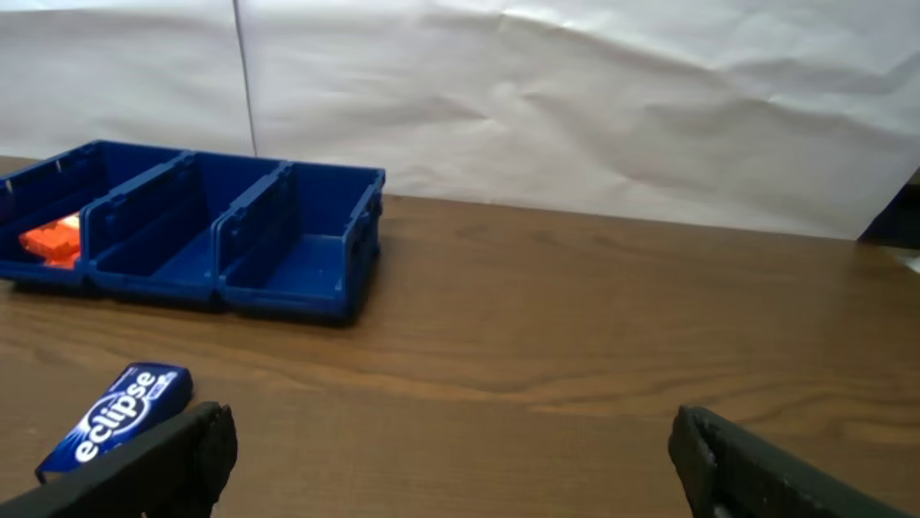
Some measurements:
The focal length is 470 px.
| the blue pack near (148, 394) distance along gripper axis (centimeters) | 12.7 |
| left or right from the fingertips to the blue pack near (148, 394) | left |
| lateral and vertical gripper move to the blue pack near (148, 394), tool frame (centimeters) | 18.3 to the left, then 12.3 down |
